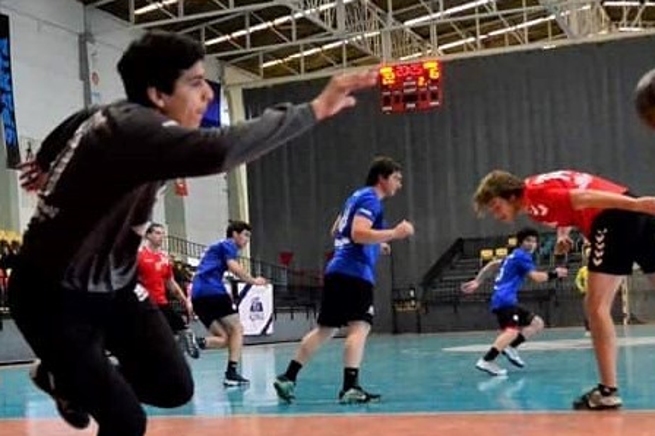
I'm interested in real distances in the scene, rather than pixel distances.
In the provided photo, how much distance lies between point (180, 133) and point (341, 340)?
24.0 meters

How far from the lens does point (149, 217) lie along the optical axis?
3387 millimetres

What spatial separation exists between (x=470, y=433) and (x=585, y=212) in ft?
5.85

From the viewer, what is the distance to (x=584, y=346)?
14.9m

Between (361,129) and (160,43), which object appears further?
(361,129)

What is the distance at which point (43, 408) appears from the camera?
8.11 m

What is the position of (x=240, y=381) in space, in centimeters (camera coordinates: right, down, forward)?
(-81, 151, 1009)

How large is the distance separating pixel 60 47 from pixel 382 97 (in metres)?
8.96

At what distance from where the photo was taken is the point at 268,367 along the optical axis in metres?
13.5

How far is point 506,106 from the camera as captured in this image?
3411 centimetres

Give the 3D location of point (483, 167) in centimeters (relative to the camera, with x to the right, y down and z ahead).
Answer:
(487, -158, 3393)

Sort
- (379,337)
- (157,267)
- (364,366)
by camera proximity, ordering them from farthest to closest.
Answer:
(379,337) > (364,366) > (157,267)

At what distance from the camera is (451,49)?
3925cm

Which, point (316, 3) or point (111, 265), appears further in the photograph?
point (316, 3)

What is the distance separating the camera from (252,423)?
605 centimetres

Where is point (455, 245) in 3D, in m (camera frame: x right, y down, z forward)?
(4.00, 0.85, 33.88)

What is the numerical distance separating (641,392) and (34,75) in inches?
915

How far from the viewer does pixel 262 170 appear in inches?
1443

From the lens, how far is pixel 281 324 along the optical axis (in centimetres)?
2857

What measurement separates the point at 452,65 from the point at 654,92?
29.6 metres

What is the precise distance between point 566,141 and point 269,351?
1680cm

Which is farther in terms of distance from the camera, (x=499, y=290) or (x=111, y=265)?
(x=499, y=290)

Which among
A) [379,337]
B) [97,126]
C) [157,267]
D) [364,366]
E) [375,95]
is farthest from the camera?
[375,95]
